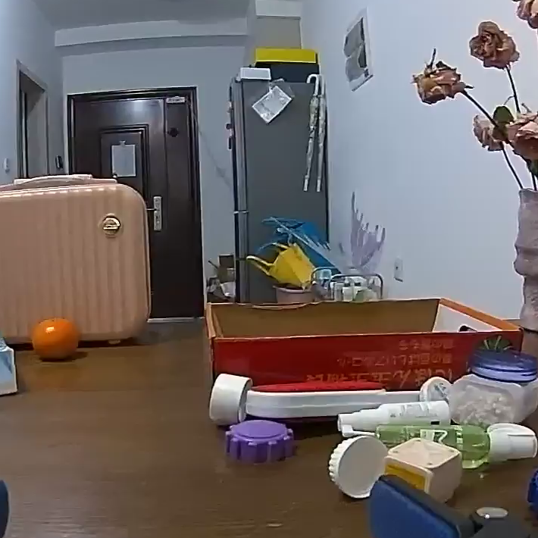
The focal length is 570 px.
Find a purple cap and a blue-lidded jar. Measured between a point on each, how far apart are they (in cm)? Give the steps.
Purple cap: pixel (260, 442), depth ≈ 41.9 cm
Blue-lidded jar: pixel (501, 392), depth ≈ 43.2 cm
Offset in the image plane ≈ 21.6 cm
Depth offset = 43.2 - 41.9 = 1.3 cm
Straight-line distance = √(offset in the image plane² + depth offset²) = √(21.6² + 1.3²) = 21.6 cm
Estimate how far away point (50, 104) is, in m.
4.400
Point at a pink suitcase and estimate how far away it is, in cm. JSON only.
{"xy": [50, 267], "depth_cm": 80.0}
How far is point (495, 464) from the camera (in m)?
0.378
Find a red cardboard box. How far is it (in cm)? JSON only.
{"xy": [361, 358], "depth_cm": 52.0}
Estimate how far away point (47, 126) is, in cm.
433.9
